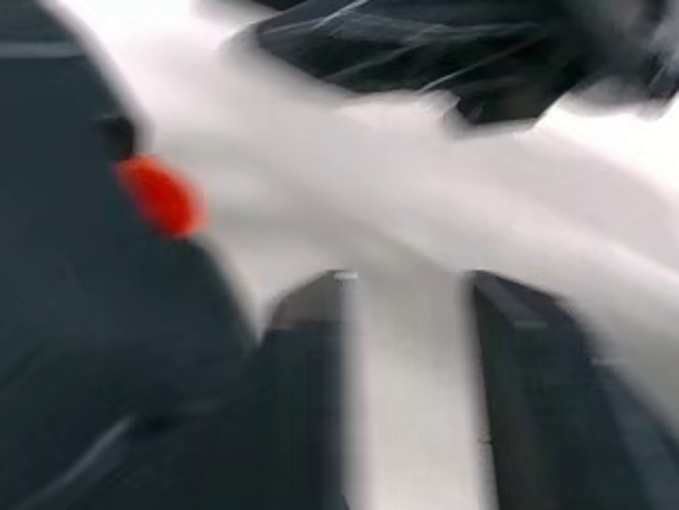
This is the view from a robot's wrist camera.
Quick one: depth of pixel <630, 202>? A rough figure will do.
15 inches.
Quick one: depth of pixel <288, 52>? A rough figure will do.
7 inches.
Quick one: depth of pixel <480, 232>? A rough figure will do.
12 inches.
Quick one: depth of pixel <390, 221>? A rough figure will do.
11 inches.
